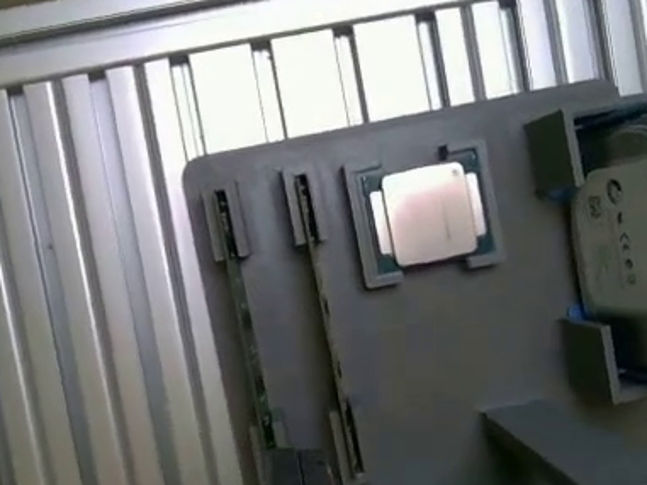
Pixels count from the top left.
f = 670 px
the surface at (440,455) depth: 32.1 centimetres
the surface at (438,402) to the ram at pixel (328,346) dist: 5.9 centimetres
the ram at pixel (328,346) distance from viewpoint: 31.2 centimetres
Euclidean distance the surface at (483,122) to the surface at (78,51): 19.4 centimetres
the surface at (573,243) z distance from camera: 33.0 centimetres
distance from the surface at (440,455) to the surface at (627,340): 9.7 centimetres
